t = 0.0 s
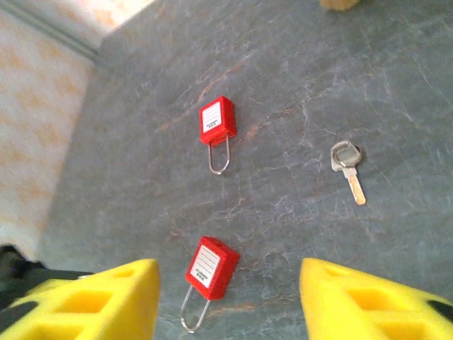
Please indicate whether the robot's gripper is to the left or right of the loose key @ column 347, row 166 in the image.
left
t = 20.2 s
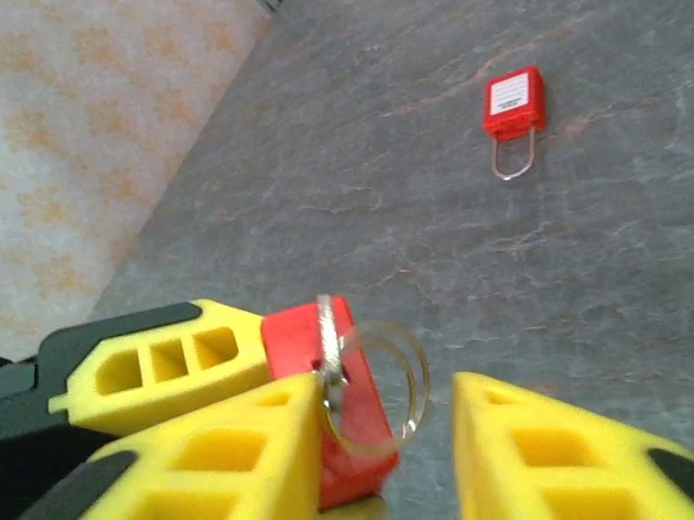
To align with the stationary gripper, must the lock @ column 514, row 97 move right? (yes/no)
No.
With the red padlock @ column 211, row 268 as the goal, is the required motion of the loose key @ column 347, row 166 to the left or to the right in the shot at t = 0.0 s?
left
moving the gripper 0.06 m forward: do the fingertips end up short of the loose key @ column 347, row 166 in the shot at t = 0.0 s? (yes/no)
Yes.
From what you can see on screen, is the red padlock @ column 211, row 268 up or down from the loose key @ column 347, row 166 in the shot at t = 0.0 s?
down
